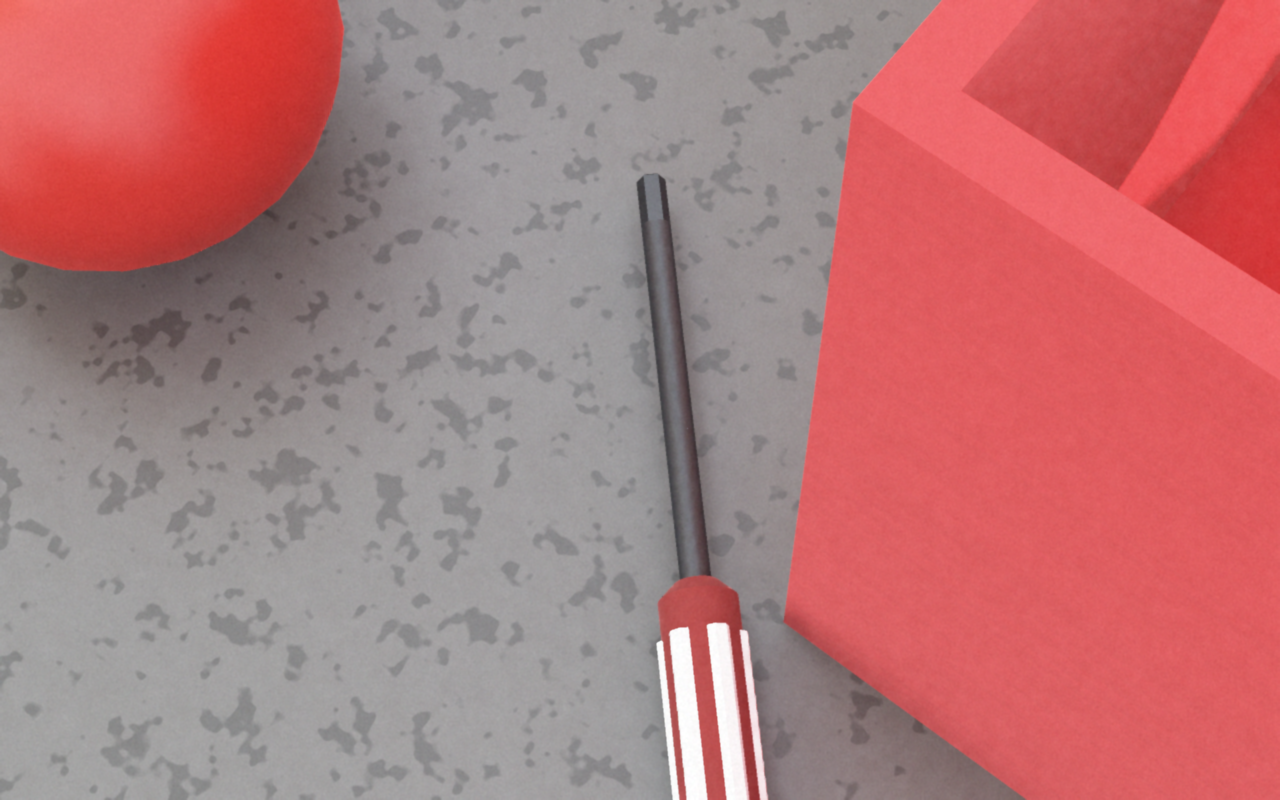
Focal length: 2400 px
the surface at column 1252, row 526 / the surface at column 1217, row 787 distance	8 cm
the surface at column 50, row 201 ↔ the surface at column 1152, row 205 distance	19 cm
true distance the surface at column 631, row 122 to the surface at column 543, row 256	3 cm
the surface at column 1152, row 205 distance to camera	43 cm
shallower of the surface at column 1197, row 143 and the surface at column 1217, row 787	The surface at column 1217, row 787
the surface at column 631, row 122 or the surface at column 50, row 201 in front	The surface at column 50, row 201
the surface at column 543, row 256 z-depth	45 cm
